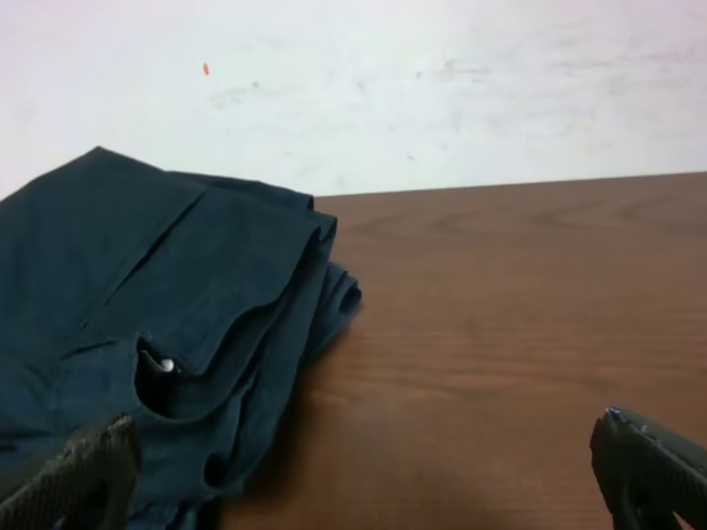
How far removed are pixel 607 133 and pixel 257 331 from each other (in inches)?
19.30

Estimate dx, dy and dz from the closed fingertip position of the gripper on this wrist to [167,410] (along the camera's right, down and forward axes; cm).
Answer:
(-8.4, 3.0, 11.7)

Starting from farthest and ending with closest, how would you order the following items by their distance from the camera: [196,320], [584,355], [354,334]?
[354,334] → [584,355] → [196,320]

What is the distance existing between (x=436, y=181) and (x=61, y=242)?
40.7 centimetres

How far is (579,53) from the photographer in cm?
50.4

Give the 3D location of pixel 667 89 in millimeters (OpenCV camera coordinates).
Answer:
(352, -197, 521)

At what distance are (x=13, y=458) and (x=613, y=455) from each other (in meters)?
0.229

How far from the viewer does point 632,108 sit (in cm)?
53.3

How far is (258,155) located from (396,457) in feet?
1.320

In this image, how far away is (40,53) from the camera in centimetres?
51.5

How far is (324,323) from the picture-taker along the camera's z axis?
1.101 feet

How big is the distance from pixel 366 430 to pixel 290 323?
0.086 m

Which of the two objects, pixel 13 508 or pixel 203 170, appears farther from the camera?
pixel 203 170

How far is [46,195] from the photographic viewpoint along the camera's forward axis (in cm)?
35.4

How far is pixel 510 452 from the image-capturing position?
0.277 metres

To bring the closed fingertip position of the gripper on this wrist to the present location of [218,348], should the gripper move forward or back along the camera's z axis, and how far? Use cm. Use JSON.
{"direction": "forward", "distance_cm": 15.1}

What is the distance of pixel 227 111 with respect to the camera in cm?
54.3

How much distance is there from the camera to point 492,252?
463mm

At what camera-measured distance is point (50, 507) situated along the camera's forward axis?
71 mm

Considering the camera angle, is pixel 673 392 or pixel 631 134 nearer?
pixel 673 392

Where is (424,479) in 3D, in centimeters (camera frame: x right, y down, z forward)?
(4.0, 12.1, 26.8)

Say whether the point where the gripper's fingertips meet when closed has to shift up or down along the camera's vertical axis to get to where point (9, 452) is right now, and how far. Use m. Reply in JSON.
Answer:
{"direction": "down", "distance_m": 0.046}

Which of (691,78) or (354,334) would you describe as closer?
(354,334)

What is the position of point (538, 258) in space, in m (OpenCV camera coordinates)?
(0.175, -0.006, 0.448)

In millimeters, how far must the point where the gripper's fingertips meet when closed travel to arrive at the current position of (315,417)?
230

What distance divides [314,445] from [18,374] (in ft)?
0.530

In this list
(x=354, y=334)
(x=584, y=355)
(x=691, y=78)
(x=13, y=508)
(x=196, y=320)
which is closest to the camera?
(x=13, y=508)
